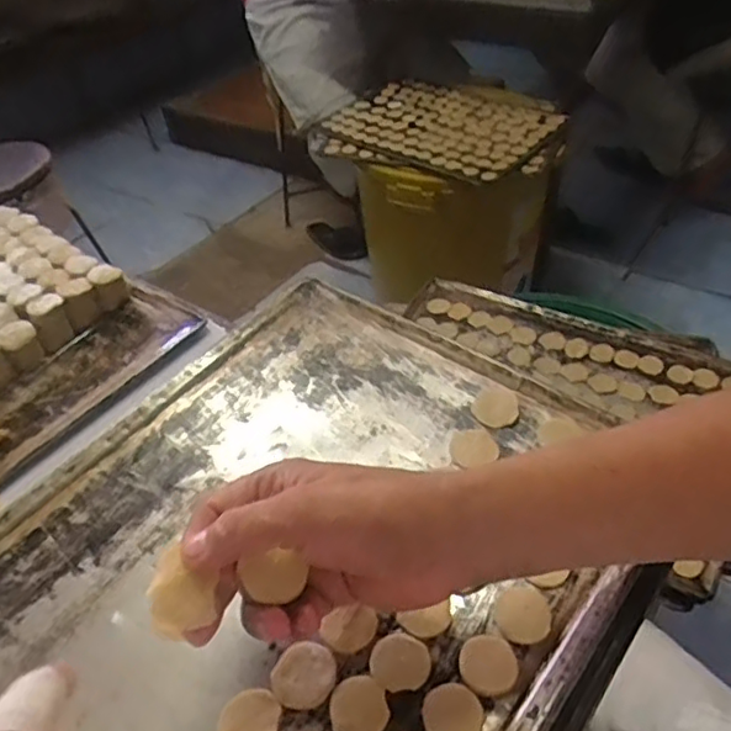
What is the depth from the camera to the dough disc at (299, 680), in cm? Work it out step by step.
Opposite edges: (303, 641), (303, 711)
Actual size across the line of sight ≈ 3.6 cm
Size in the image = 711 − 641 = 70 px
Focal length ≈ 700 px
Distance from the camera = focal length × actual size ÷ size in the image = 700 × 3.6 ÷ 70 = 36.0 cm
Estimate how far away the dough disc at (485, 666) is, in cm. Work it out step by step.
Opposite edges: (488, 634), (488, 698)
Actual size across the line of sight ≈ 3.3 cm
Size in the image = 698 − 634 = 64 px
Distance from the camera = focal length × actual size ÷ size in the image = 700 × 3.3 ÷ 64 = 36.1 cm
